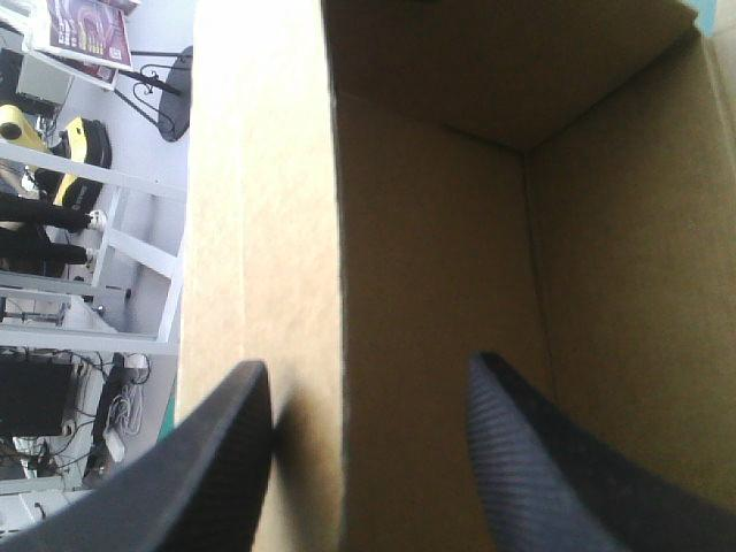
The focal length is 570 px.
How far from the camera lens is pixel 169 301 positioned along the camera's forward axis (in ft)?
6.686

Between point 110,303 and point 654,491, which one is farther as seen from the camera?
point 110,303

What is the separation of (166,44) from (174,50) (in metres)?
0.139

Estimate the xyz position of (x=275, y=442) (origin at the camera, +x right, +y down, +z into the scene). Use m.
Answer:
(-0.019, 0.041, 0.120)

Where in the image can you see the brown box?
(620, 288)

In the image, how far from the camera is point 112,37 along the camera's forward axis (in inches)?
116.60

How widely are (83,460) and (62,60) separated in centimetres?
192.0

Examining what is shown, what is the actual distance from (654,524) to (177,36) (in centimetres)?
328.0

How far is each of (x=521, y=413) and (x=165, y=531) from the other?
5.4cm

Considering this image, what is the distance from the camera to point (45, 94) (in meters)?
4.141

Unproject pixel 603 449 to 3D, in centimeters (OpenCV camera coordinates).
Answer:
(3.3, 2.8, 8.0)

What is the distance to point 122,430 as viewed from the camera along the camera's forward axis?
2560 millimetres

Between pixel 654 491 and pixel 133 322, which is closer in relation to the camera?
pixel 654 491

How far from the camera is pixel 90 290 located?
2898 millimetres

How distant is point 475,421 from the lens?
0.361 feet

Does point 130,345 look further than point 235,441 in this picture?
Yes

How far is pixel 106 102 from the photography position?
145.46 inches

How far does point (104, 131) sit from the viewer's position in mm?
3610
